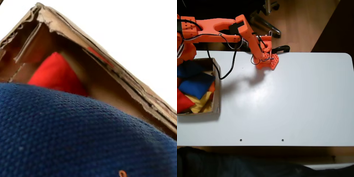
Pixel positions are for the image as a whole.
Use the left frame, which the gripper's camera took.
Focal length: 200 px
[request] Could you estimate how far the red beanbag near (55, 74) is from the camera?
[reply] 5.1 inches.
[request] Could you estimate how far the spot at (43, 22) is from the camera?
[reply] 3.6 inches.
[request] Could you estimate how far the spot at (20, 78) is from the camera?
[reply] 4.9 inches.
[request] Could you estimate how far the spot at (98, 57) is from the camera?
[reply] 3.5 inches.
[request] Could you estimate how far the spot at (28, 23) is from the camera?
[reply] 3.6 inches.
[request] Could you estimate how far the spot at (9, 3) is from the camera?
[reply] 6.9 inches.
